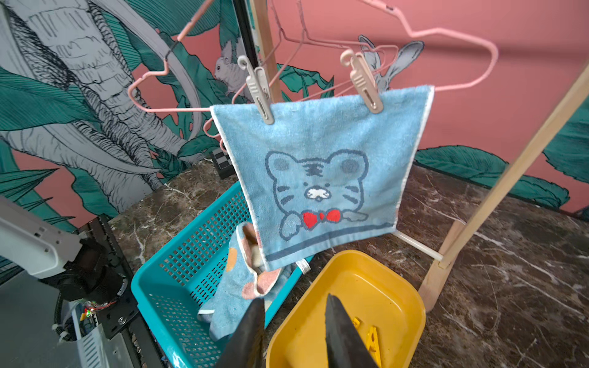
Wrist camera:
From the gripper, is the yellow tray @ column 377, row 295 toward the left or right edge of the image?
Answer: right
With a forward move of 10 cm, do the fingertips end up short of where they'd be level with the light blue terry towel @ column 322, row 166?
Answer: yes
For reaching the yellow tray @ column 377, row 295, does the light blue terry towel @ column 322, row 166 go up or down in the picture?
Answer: down
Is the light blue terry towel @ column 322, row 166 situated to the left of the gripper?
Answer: no
